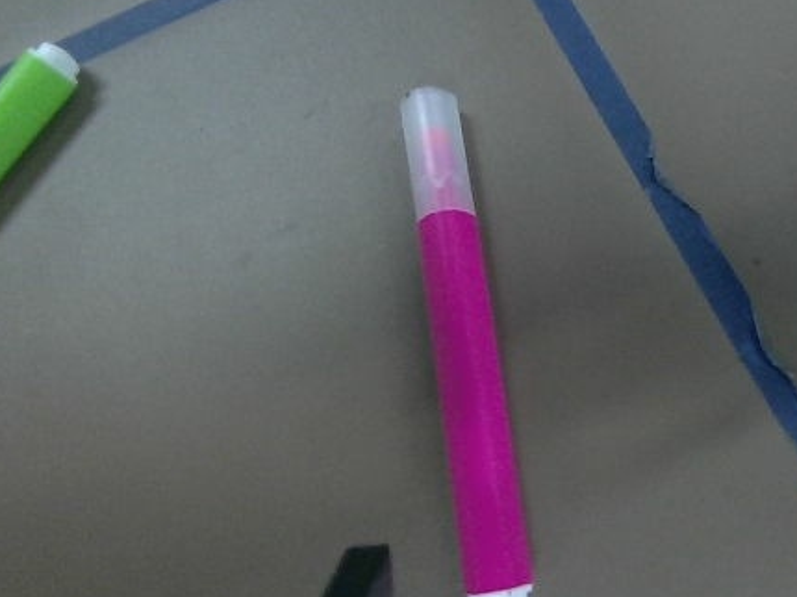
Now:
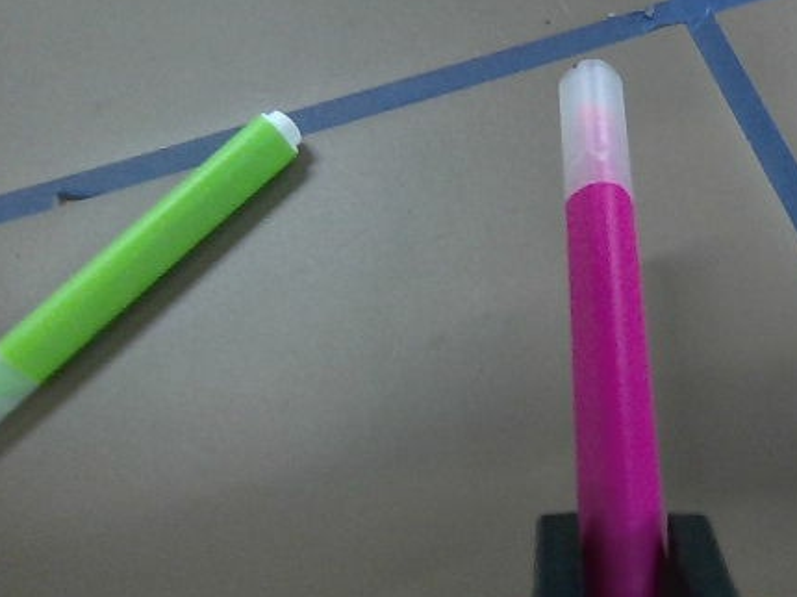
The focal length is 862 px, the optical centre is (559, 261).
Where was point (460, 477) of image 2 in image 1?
[281, 388]
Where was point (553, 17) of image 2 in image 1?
out of view
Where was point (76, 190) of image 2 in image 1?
out of view
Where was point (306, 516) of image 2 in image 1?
[138, 445]
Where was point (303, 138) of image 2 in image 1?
[81, 66]
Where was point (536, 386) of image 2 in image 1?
[346, 291]
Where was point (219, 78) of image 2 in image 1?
out of view
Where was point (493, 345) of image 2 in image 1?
[300, 256]
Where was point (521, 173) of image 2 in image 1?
[312, 74]
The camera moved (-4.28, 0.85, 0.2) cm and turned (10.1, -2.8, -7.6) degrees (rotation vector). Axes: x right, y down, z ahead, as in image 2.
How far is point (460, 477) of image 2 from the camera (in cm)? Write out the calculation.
Match in image 1: (281, 388)
Lens distortion: small
Corrected for the turn = (281, 388) rotated by (-10.1, 2.8, 7.6) degrees = (292, 509)
Parallax in x = 292 - 460 = -168 px
Pixels from centre = 292 - 559 = -267 px
Depth = (focal length × move right - pixels from centre × move ahead) / parallax = (862 × (-4.28) - (-267) × 0.2) / (-168) = (-3689.36 - (-53.4)) / (-168) = -3635.96 / (-168) = 21.6 cm
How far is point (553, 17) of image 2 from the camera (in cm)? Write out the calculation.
Match in image 1: out of view, so can't triangulate
Depth ≈ 28.1 cm
